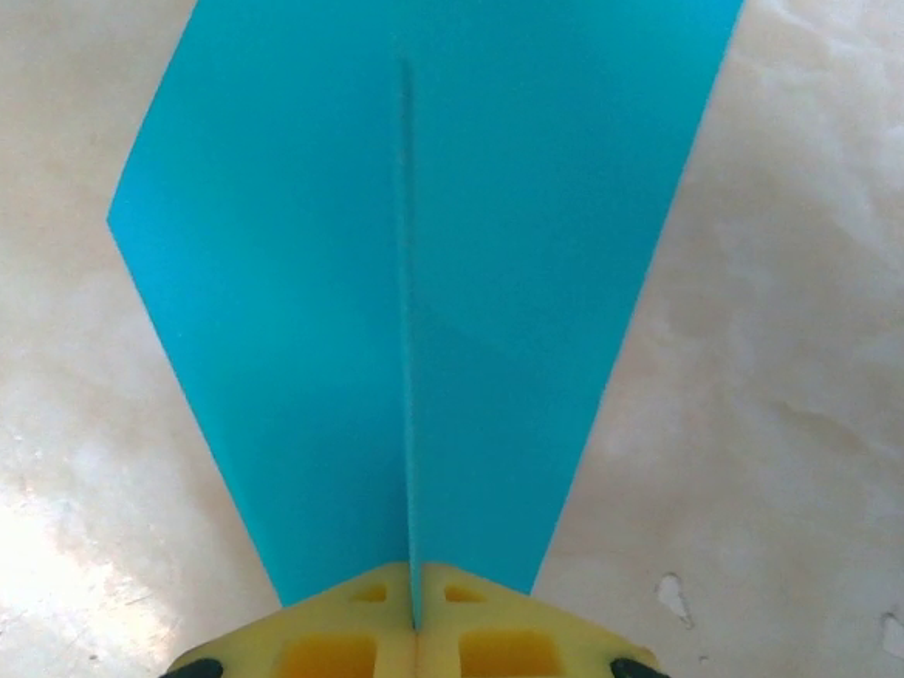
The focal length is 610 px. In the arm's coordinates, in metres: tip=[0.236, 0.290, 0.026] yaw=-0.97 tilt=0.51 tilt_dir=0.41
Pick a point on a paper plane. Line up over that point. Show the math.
Paper plane: at (409, 268)
Where the gripper would land: (401, 564)
Offset right in the picture: about 0.002 m
Offset up in the picture: about 0.054 m
Picture right, in the arm's axes = (cos(yaw), sin(yaw)) = (cos(-0.97), sin(-0.97)) = (0.565, -0.825)
Picture up, in the arm's axes = (-sin(yaw), cos(yaw)) = (0.825, 0.565)
Move = offset right * picture right + offset up * picture up = 0.002 * (0.565, -0.825) + 0.054 * (0.825, 0.565) = (0.046, 0.029) m
New position = tip + move = (0.236, 0.290) + (0.046, 0.029) = (0.282, 0.319) m
Distance to move = sqrt(0.046^2 + 0.029^2) = 0.054 m
Lined up before the move (within 0.02 m)? 0.054 >= 0.02, so no
